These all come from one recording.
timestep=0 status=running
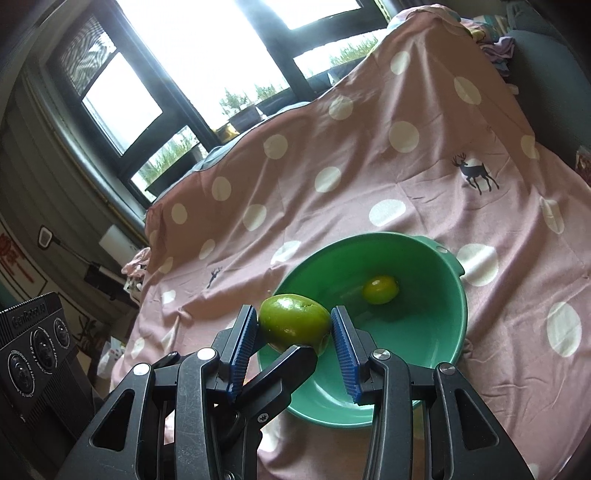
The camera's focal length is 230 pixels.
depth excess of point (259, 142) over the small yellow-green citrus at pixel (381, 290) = 31.0 centimeters
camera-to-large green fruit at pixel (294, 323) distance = 10.8 centimeters
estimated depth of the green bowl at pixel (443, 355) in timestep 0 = 16.3 centimeters
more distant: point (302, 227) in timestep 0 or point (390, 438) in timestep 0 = point (302, 227) in timestep 0
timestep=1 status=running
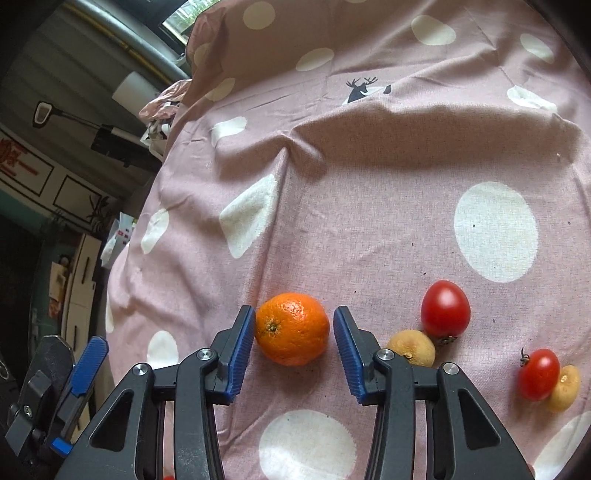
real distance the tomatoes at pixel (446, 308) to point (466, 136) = 12.4 centimeters
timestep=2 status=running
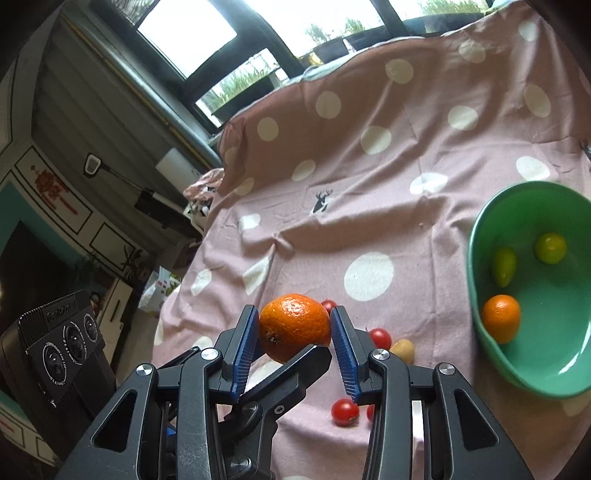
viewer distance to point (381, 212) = 29.4 centimeters
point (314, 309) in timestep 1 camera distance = 11.7 centimeters
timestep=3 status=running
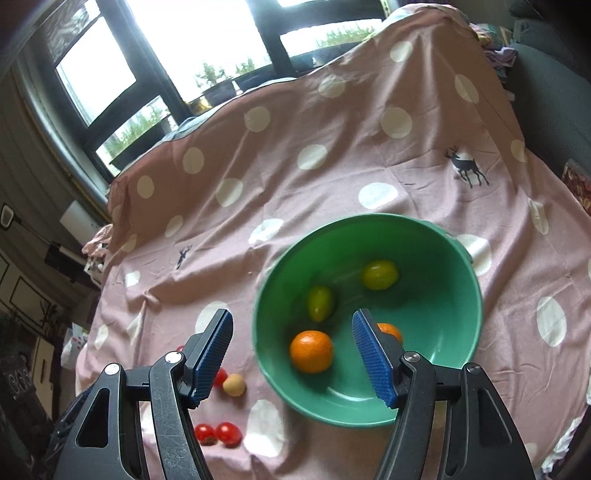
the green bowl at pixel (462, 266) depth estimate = 16.4 centimeters
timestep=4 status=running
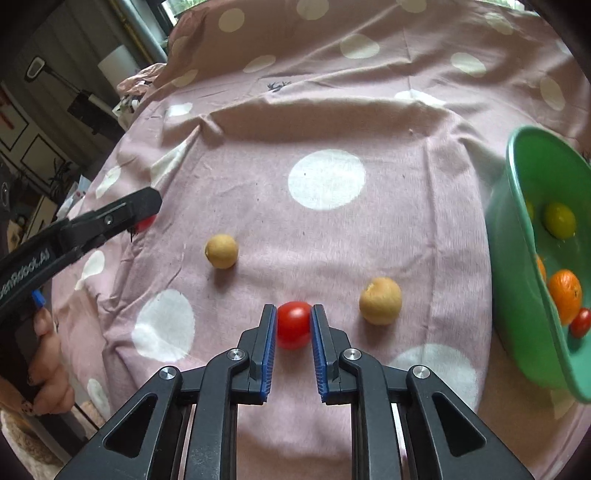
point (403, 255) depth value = 14.1 centimeters
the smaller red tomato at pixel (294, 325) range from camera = 12.0 centimeters
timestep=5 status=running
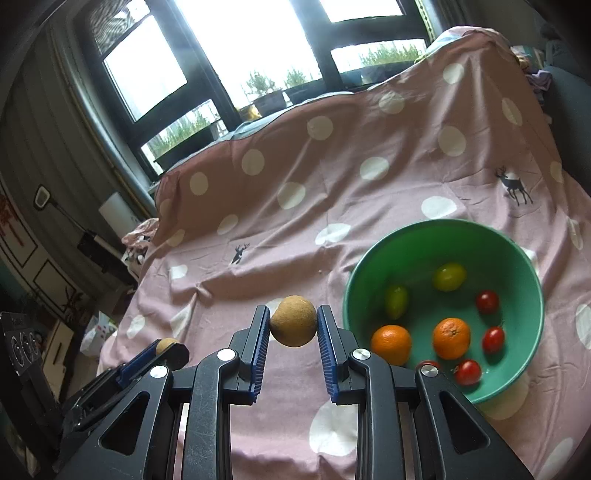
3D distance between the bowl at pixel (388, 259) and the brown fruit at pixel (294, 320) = 18.4 centimeters
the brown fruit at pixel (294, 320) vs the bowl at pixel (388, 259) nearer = the brown fruit
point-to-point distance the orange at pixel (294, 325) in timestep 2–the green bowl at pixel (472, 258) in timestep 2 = 15.2 centimeters
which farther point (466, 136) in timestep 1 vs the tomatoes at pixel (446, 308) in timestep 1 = point (466, 136) in timestep 1
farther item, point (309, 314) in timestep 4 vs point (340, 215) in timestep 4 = point (340, 215) in timestep 4
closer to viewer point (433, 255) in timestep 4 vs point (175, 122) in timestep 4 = point (433, 255) in timestep 4
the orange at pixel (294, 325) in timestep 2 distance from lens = 11.2 centimeters
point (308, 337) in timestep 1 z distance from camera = 11.0 centimeters
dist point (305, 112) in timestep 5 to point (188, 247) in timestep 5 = 49.1 centimeters
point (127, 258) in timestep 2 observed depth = 191.8 centimeters
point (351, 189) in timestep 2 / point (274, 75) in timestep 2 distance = 107.4 centimeters
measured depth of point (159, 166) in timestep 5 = 124.3 centimeters
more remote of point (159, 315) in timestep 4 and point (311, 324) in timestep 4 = point (159, 315) in timestep 4
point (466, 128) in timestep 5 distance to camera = 33.4 centimeters
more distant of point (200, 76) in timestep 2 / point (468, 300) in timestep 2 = point (200, 76) in timestep 2
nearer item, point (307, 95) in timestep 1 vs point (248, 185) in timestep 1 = point (248, 185) in timestep 1
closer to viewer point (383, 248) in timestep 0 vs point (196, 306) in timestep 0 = point (383, 248) in timestep 0
